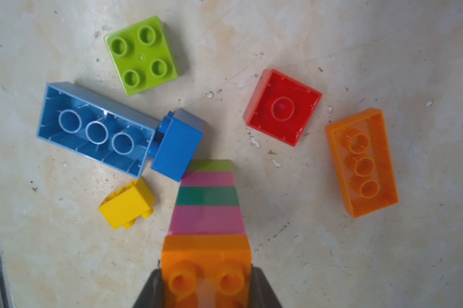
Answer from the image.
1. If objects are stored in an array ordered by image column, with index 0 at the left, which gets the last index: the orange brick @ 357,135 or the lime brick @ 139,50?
the orange brick
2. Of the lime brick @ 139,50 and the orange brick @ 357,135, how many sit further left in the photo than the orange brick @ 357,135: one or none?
one
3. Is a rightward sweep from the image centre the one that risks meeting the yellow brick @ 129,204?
no
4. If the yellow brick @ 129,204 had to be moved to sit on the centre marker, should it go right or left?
right
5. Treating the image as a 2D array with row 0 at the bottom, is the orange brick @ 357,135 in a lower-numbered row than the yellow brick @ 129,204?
no
